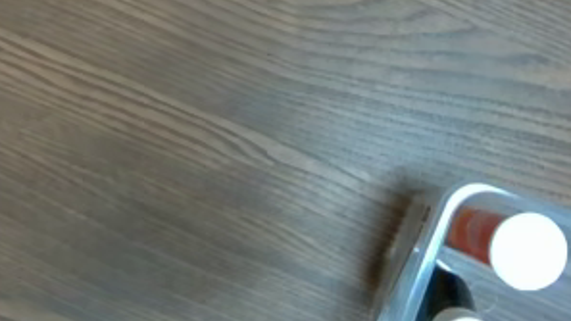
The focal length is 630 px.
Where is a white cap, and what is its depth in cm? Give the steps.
Position in the image: (529, 239)
Opposite edges: (489, 251), (566, 251)
Size in the image = 566 − 489 = 77 px
Real size ≈ 3.4 cm
Distance = focal length × real size / size in the image = 630 × 3.4 / 77 = 27.8 cm
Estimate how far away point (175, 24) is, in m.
0.416
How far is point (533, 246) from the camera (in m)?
0.278
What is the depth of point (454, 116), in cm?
42.0
